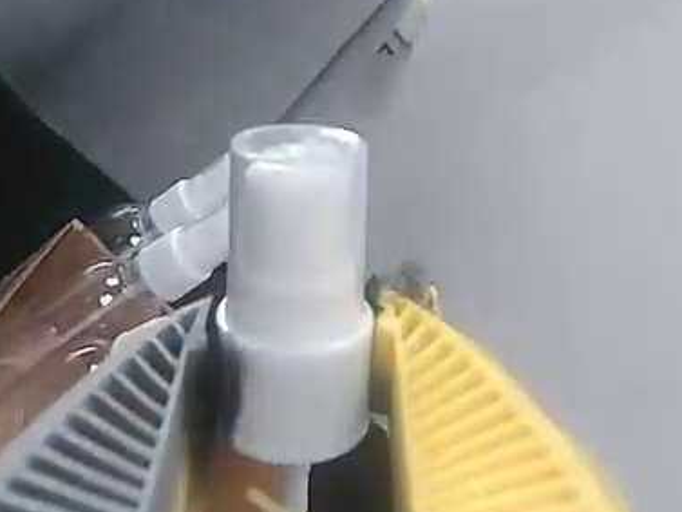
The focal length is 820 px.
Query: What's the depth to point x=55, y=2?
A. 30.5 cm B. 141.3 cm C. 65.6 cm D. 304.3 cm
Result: C.
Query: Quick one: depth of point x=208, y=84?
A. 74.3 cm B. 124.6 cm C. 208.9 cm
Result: A.
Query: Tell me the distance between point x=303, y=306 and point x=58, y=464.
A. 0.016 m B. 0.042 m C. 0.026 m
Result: B.
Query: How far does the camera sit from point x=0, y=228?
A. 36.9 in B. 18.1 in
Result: B.
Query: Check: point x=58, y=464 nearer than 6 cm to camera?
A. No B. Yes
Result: A.
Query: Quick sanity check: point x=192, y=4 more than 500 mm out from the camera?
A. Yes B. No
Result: A.
